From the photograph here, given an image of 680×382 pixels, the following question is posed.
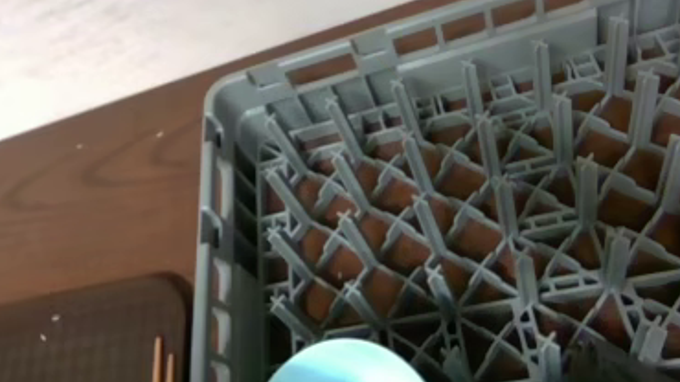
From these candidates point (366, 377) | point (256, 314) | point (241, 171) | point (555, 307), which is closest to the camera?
point (366, 377)

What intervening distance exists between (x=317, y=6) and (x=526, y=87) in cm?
23.4

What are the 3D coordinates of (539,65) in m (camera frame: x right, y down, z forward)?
(0.151, -0.097, 0.472)

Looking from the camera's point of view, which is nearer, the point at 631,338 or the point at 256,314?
the point at 631,338

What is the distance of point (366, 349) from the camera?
1.042 feet

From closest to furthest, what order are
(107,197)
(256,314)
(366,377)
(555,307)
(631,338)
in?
(366,377), (631,338), (555,307), (256,314), (107,197)

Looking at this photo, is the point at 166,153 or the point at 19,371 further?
the point at 166,153

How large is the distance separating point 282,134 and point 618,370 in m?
0.422

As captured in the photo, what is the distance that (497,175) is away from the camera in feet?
1.579

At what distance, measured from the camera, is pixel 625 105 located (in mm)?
486

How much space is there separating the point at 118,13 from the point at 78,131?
0.570 ft

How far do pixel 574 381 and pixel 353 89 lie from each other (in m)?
0.458

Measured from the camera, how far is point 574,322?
406 millimetres

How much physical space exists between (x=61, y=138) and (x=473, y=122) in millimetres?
496

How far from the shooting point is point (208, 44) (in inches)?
25.63

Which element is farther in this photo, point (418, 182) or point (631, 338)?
point (418, 182)

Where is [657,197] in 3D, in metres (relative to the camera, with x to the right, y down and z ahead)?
(0.217, 0.004, 0.435)

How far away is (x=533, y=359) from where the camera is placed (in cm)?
41.3

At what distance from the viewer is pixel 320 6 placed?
2.052ft

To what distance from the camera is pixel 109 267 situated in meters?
0.576

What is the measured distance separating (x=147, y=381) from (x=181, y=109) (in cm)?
30.4

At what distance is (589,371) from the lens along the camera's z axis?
94mm

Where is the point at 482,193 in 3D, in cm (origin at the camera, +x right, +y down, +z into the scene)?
(10.9, 0.2, 47.8)
